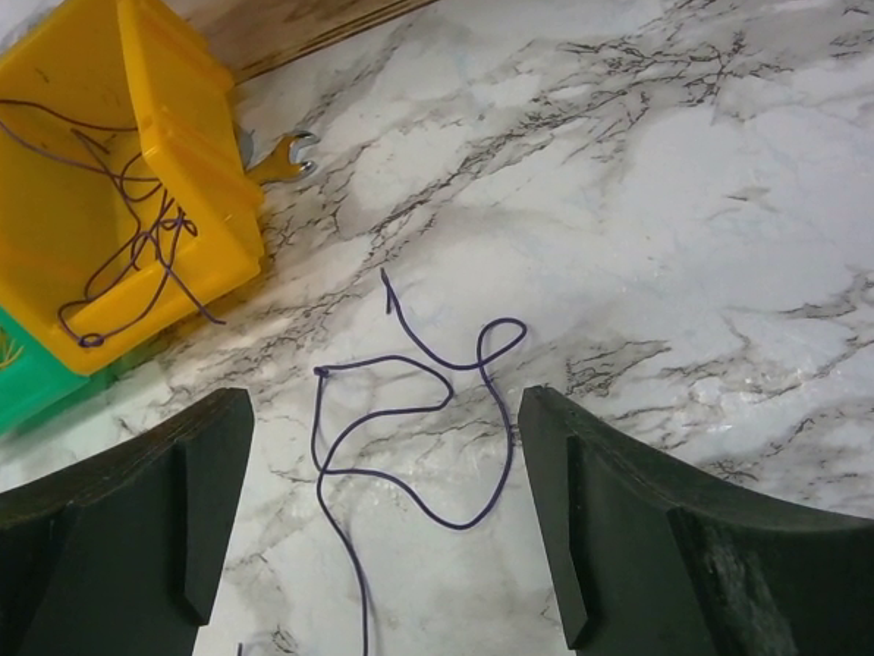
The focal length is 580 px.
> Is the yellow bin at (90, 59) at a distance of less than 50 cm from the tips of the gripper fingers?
Yes.
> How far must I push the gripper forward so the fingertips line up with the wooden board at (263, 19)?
The wooden board at (263, 19) is 11.5 in ahead.
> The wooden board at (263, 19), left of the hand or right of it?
That's left.
